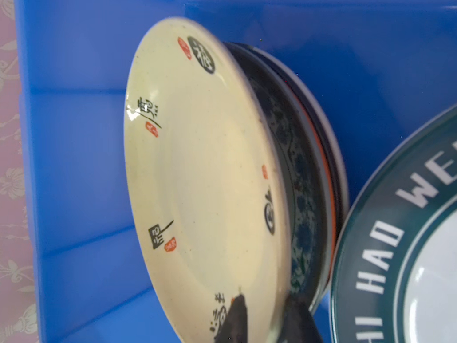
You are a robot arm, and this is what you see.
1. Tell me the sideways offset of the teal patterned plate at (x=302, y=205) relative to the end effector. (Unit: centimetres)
To be in line with the teal patterned plate at (x=302, y=205), the fingertips should slide 1.6 centimetres right.
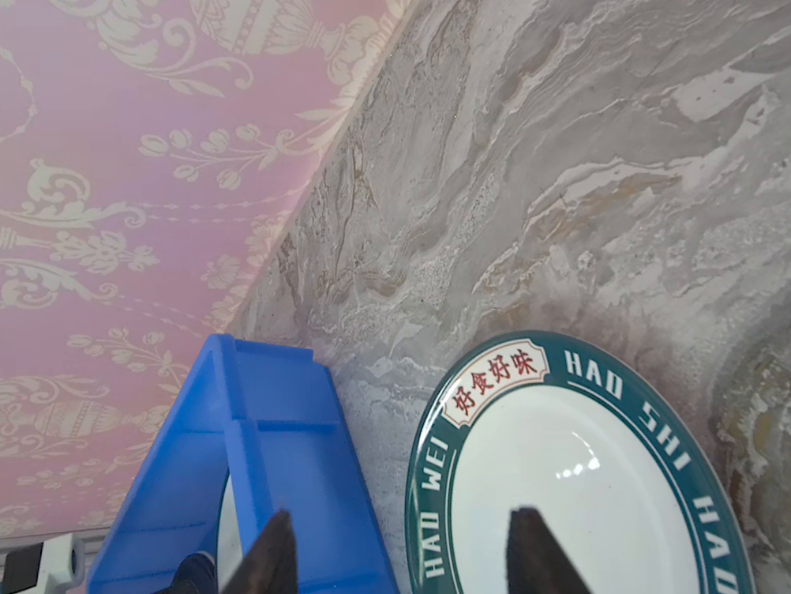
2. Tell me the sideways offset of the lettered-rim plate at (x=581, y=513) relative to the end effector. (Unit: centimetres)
To be in line with the lettered-rim plate at (x=581, y=513), the fingertips should slide 8.6 centimetres right.
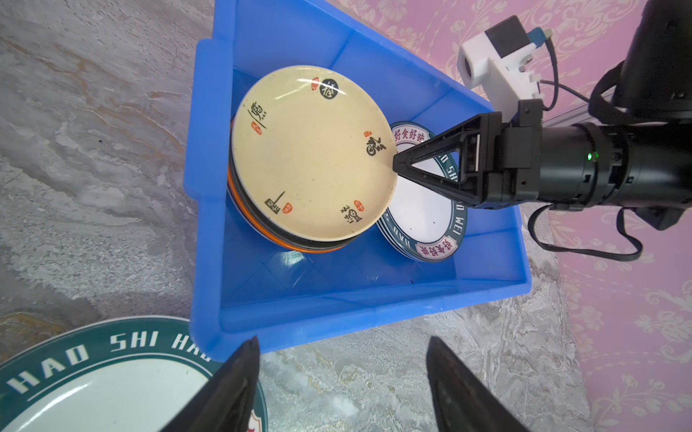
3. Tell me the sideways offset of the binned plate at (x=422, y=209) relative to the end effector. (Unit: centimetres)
To be in line with the binned plate at (x=422, y=209), the fingertips should slide 11.3 centimetres right.
